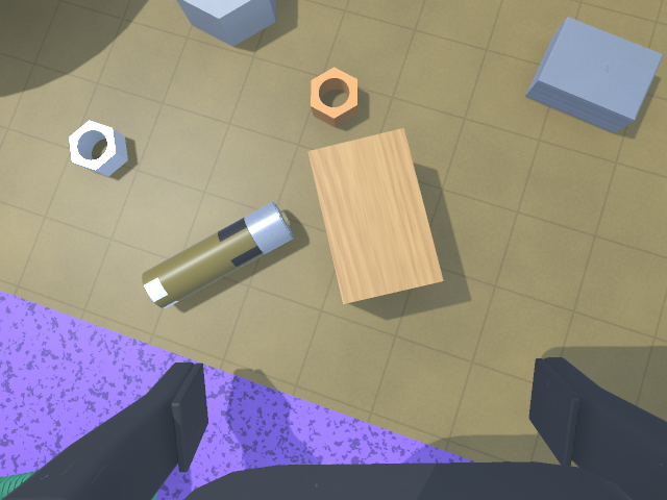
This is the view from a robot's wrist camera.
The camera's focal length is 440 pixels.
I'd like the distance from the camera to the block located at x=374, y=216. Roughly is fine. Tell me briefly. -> I'd estimate 0.13m.
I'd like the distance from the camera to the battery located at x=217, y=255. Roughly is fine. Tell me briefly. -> I'd estimate 0.14m.
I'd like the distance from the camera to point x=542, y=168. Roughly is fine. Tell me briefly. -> I'd estimate 0.15m.
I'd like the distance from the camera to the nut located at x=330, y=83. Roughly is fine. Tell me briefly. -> I'd estimate 0.16m.
